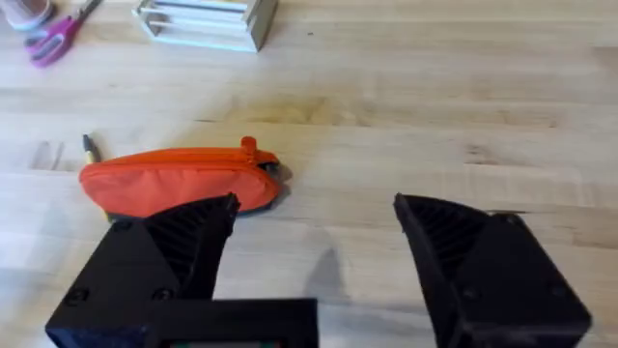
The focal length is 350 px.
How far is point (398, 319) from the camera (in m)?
0.382
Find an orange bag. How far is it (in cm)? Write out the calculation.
Location: (138, 184)
Edge pixels: (91, 197), (266, 171)
Span in pixels = sqrt((266 - 91)^2 + (197 - 171)^2) = 177 px
Real span: about 21.3 cm
Distance = focal length * real span / span in pixels = 350 * 21.3 / 177 = 42.1 cm
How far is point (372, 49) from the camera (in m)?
0.520
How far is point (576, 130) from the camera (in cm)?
43.5
